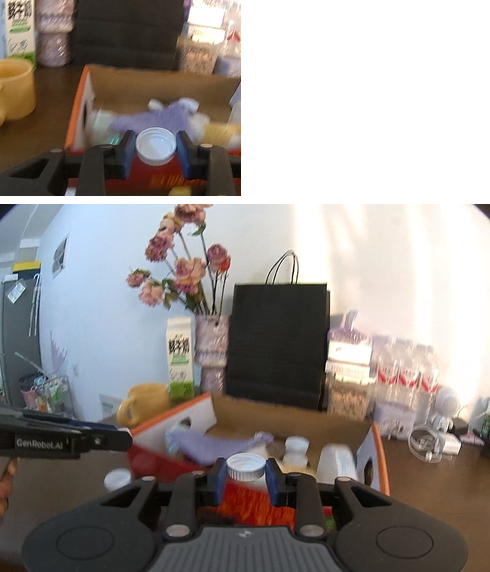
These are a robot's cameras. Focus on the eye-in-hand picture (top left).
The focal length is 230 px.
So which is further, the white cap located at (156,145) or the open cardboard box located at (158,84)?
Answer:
the open cardboard box
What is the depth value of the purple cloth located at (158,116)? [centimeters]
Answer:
approximately 34.0 cm
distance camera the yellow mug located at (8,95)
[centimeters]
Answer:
approximately 33.5 cm
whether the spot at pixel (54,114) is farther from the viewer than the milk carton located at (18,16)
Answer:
nope
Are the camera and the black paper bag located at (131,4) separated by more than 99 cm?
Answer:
nope
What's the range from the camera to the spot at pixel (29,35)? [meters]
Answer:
approximately 0.505 m
